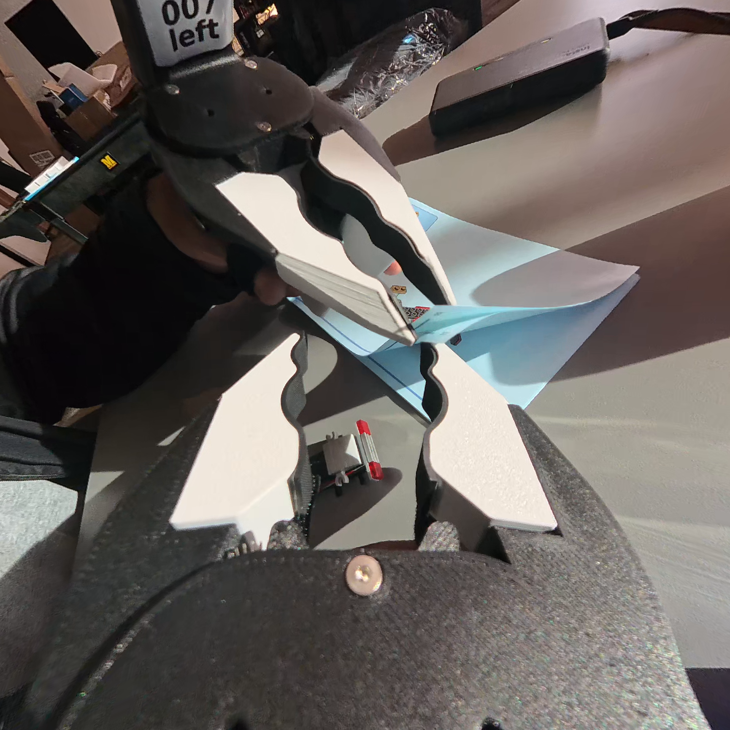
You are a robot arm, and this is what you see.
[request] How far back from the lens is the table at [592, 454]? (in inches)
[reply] Close to 5.1 inches.
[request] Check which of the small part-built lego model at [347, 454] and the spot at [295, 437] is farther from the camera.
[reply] the small part-built lego model at [347, 454]
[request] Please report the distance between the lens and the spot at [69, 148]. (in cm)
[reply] 178.0 centimeters or so.
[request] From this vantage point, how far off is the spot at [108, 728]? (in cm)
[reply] Somewhere near 3.6 centimeters.
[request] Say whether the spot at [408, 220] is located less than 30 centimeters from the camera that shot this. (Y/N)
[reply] Y
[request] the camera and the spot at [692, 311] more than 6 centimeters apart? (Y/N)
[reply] Y
